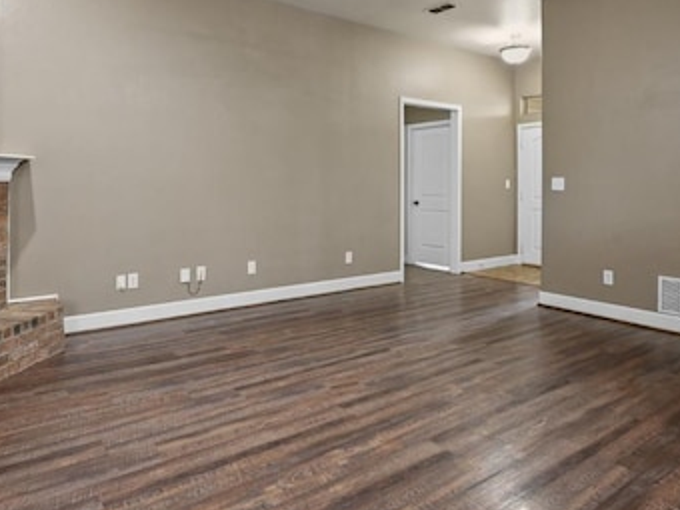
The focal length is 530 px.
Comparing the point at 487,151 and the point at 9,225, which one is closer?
the point at 9,225

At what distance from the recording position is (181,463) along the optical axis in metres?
2.33

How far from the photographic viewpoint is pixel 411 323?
452 centimetres

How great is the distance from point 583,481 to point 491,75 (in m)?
5.98

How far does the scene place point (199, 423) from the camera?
2.69 metres

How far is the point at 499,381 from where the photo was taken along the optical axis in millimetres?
3227

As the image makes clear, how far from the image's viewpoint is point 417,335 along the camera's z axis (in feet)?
13.7

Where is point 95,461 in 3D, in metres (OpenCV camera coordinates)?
(-1.03, 0.85, 2.34)

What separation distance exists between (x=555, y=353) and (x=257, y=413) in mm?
2135

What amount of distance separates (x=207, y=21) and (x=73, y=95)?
1.33m

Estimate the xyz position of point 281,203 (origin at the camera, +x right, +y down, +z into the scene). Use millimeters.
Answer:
(-575, -533, 5140)

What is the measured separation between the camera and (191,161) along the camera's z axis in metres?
4.54

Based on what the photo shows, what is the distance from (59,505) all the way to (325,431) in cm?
111

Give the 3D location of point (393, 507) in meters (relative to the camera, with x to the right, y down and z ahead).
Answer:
(0.19, 0.90, 2.04)

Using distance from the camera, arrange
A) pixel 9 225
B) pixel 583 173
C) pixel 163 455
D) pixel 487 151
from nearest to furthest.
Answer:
pixel 163 455
pixel 9 225
pixel 583 173
pixel 487 151

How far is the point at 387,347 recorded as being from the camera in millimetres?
3876

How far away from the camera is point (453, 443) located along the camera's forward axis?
2.49 meters

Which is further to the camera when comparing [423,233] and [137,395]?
[423,233]

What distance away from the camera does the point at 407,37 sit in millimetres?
5981

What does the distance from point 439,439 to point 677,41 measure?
364 centimetres

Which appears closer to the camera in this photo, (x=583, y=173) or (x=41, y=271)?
(x=41, y=271)

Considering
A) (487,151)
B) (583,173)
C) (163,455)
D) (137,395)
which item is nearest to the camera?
(163,455)

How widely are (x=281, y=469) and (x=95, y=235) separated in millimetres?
2688
